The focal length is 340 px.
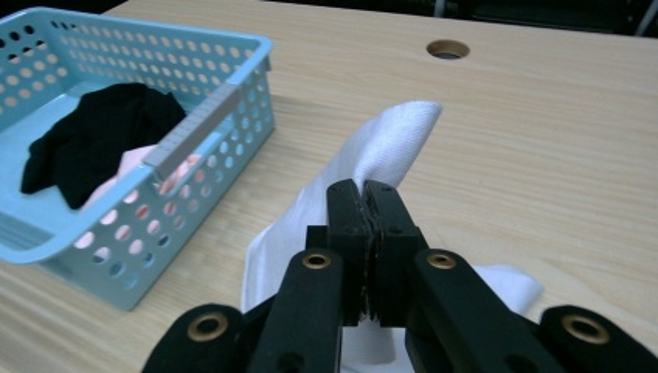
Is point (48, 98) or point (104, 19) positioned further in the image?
point (48, 98)

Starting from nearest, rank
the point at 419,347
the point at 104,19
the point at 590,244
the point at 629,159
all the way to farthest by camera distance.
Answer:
1. the point at 419,347
2. the point at 590,244
3. the point at 629,159
4. the point at 104,19

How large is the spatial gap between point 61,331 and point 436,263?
241 mm

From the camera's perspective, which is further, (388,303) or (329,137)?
(329,137)

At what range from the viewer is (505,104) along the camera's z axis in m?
0.323

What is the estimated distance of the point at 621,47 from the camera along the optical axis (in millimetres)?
377

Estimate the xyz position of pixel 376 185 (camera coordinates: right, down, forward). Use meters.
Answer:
(0.015, 0.000, 0.109)

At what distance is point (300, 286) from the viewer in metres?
0.063

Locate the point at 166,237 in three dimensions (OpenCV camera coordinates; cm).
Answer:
(-10.6, 3.3, 22.1)

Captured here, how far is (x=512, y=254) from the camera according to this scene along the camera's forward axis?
22.0 cm

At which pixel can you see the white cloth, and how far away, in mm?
(388, 143), 123 mm

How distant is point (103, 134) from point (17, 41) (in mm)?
158

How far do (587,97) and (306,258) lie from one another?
1.212 feet

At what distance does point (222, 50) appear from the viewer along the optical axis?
0.926 feet

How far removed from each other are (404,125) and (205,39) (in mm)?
230

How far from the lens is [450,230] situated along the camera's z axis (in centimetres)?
23.4

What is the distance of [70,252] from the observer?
6.17 inches

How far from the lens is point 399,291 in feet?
0.253
